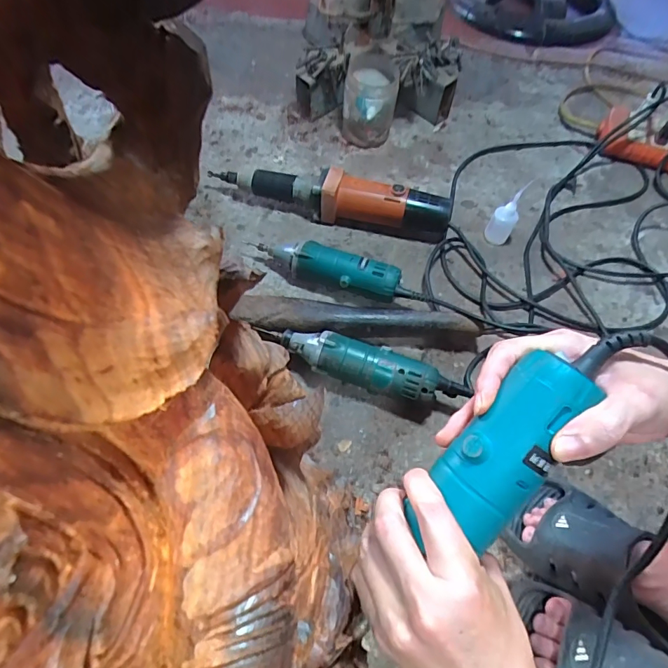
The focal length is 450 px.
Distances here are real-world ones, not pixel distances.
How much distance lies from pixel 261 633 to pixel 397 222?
2.192 ft

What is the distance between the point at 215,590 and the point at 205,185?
0.776 m

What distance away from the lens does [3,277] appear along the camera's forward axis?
6.3 cm

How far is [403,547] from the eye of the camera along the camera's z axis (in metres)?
0.248

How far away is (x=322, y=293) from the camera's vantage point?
648 millimetres

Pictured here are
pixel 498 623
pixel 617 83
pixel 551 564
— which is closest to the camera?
pixel 498 623

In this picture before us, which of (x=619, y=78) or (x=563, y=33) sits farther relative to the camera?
(x=563, y=33)

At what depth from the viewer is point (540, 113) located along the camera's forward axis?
903 millimetres

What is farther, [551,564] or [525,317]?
[525,317]

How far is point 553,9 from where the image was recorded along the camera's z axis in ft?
3.868

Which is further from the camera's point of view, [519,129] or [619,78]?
[619,78]

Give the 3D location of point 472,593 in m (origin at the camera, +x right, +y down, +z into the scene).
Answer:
(0.071, 0.132, 0.230)

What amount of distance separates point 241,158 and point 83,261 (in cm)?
83.4

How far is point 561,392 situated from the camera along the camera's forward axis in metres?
0.245

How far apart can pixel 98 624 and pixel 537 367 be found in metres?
0.236

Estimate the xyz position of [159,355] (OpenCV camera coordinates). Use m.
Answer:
(-0.033, 0.004, 0.085)

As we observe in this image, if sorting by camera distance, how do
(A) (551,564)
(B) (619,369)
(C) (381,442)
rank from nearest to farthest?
(B) (619,369) → (A) (551,564) → (C) (381,442)

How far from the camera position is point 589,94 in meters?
0.910

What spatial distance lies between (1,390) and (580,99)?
3.625 ft

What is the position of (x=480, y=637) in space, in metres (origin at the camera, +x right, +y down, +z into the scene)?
(0.075, 0.156, 0.232)

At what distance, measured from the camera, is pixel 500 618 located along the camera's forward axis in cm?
24.1

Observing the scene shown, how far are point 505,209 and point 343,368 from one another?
0.362 meters

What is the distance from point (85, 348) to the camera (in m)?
0.074
